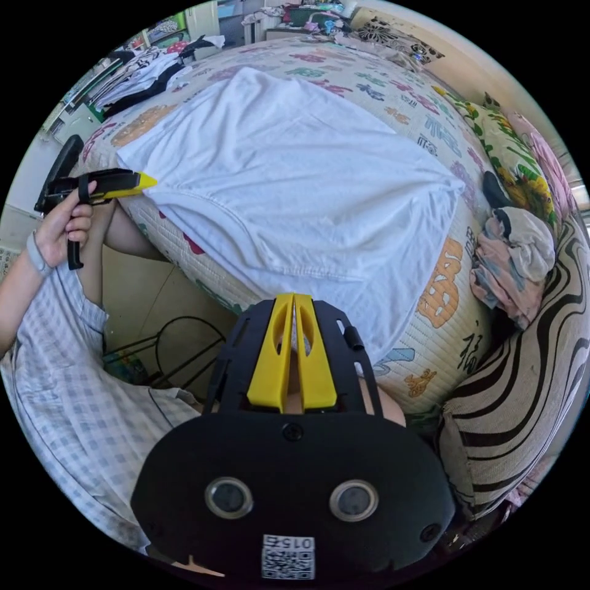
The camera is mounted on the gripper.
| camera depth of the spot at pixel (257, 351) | 7.7 centimeters |
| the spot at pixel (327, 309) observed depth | 10.2 centimeters |
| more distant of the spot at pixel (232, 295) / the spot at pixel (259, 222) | the spot at pixel (232, 295) |
